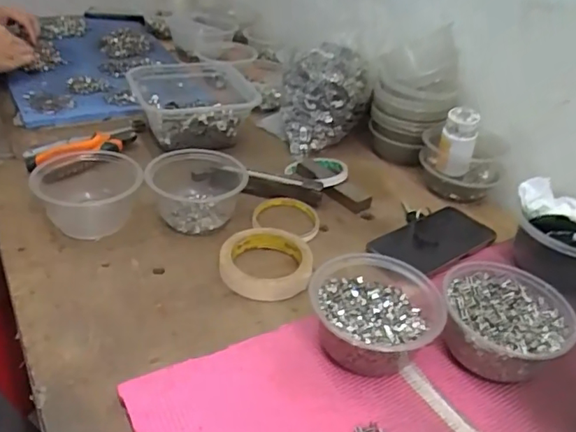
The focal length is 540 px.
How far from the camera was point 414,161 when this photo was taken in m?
0.800

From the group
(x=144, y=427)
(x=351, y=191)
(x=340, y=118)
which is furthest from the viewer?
(x=340, y=118)

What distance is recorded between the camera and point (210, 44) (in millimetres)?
1045

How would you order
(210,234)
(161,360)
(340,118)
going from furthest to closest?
1. (340,118)
2. (210,234)
3. (161,360)

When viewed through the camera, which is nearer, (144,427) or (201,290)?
(144,427)

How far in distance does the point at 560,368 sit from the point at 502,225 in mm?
264

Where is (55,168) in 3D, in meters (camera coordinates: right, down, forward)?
(-0.290, -0.060, 0.670)

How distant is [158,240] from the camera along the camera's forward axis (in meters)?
0.608

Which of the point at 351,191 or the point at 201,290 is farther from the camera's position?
the point at 351,191

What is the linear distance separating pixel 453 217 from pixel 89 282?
478 mm

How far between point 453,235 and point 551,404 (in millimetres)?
312

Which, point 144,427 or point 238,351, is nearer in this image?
point 144,427

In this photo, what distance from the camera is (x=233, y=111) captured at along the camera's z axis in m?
0.748

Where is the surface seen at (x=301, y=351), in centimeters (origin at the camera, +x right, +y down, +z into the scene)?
(1.2, 12.2, 48.2)

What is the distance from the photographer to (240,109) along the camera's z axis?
2.455 ft

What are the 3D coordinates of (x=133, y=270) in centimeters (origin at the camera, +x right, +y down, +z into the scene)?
(-16.1, 5.7, 55.5)

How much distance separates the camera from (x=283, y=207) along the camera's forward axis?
685 millimetres

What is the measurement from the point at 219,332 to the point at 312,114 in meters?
0.404

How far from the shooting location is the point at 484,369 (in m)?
0.459

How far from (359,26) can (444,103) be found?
191 millimetres

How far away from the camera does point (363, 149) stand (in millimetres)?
827

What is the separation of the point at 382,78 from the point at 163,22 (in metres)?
0.571

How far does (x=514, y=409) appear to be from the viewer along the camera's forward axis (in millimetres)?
460
